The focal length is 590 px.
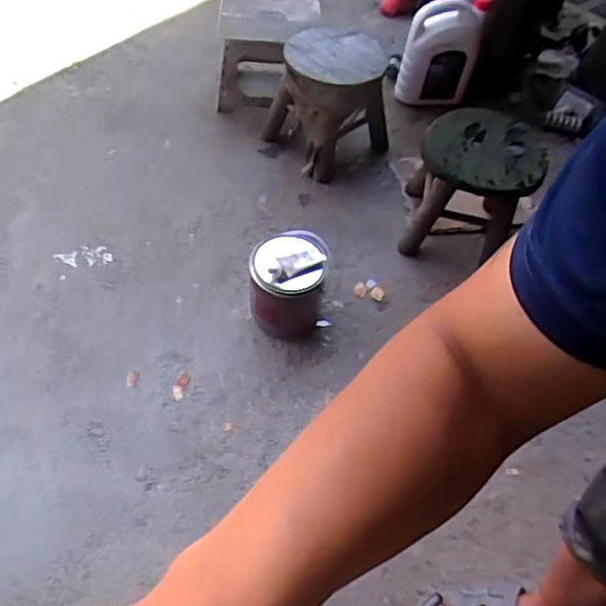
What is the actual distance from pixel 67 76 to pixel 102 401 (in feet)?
3.72

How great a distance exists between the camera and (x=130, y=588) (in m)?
0.97

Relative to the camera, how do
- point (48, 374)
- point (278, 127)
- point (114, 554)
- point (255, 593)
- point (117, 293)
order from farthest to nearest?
point (278, 127)
point (117, 293)
point (48, 374)
point (114, 554)
point (255, 593)

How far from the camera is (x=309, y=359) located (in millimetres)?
1242

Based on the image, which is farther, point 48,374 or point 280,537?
point 48,374

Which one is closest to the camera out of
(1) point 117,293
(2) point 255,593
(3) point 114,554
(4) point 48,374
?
(2) point 255,593

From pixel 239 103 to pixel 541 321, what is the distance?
156.8cm

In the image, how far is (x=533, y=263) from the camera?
29.1 centimetres

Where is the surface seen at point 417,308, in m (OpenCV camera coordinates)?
(0.249, 0.012, 1.299)

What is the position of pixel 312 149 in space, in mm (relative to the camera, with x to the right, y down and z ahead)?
(24, -419, 1632)

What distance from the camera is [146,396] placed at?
1184mm

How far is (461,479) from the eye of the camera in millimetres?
327

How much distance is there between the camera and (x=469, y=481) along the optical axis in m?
0.33

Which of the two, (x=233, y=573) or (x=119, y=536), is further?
(x=119, y=536)

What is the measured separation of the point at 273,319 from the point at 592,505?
0.76 m

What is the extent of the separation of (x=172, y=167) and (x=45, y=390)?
0.71 meters

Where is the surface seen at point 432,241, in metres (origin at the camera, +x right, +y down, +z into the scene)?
(0.321, -0.152, 1.484)

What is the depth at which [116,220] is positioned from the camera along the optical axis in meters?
1.47

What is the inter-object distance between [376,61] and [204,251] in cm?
64.5

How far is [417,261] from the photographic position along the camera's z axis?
4.748 feet

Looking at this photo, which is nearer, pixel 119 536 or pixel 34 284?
pixel 119 536

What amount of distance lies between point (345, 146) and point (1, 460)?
116.5 cm

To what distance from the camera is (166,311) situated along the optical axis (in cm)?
132.1
